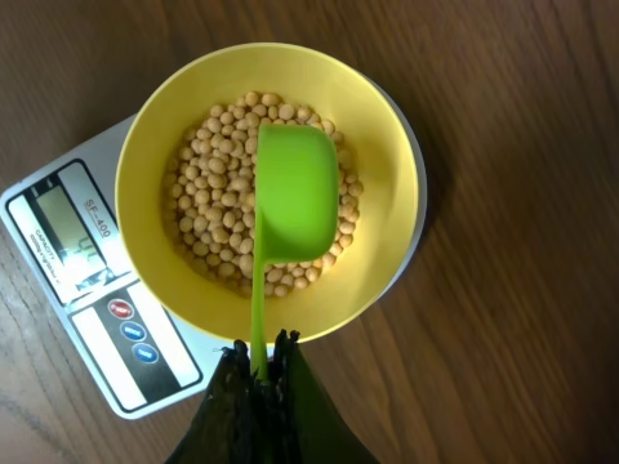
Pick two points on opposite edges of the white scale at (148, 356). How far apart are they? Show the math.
Real size ≈ 15.1 cm
Edges: (62, 155), (172, 403)
Size in the image = √((172 − 62)² + (403 − 155)²) = 271 px
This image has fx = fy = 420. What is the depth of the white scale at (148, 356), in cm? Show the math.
Distance from the camera = focal length × real size ÷ size in the image = 420 × 15.1 ÷ 271 = 23.4 cm
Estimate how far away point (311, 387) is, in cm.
7.0
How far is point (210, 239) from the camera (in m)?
0.196
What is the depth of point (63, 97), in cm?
24.2
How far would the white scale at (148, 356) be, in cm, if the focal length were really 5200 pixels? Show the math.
Distance from the camera = focal length × real size ÷ size in the image = 5200 × 15.1 ÷ 271 = 289.7 cm
